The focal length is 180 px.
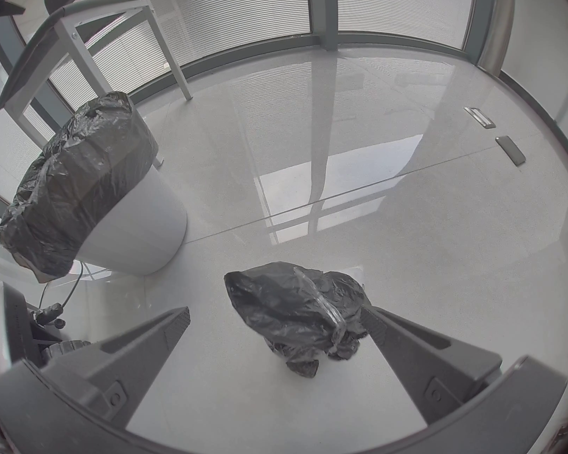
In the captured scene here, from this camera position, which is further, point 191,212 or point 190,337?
point 191,212

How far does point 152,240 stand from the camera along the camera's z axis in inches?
9.10

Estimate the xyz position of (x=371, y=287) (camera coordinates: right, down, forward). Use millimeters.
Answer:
(129, 88, 246)

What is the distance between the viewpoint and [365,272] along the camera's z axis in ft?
0.84

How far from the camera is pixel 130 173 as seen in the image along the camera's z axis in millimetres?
140

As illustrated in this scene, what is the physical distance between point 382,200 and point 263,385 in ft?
1.15

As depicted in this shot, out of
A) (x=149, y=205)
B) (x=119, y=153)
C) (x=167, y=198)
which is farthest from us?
(x=167, y=198)

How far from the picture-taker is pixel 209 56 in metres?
0.64

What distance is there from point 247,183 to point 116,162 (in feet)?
0.79

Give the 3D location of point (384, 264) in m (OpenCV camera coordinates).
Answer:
(0.155, 0.058, 0.257)

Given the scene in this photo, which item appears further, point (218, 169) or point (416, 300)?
point (218, 169)

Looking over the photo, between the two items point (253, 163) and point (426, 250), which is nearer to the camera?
point (426, 250)

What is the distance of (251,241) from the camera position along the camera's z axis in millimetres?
295

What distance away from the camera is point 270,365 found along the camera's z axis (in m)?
0.22

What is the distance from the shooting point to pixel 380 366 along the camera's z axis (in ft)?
0.65

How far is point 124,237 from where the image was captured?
182 mm

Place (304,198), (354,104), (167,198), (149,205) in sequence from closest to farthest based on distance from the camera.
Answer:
(149,205) → (167,198) → (304,198) → (354,104)

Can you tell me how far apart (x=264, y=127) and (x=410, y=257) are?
42.3cm

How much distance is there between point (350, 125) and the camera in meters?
0.39

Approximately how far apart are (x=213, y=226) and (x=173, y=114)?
0.53 m

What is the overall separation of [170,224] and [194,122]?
0.40 meters

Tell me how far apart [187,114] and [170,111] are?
12.0 centimetres

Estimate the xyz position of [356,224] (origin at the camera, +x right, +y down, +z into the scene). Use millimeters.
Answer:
(120, -4, 289)
